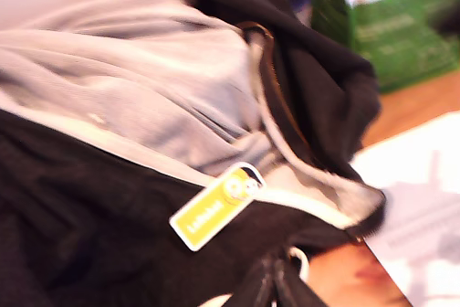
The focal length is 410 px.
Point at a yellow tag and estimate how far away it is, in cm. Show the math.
Location: (209, 211)
Edges: (180, 237), (256, 169)
Size in pixels = sqrt((256 - 180)^2 + (237 - 169)^2) = 102 px
Real size ≈ 10.0 cm
Distance from the camera = focal length * real size / size in pixels = 410 * 10.0 / 102 = 40.2 cm
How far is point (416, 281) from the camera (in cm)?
34.8
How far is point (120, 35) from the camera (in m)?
0.388
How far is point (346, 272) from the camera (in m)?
0.359
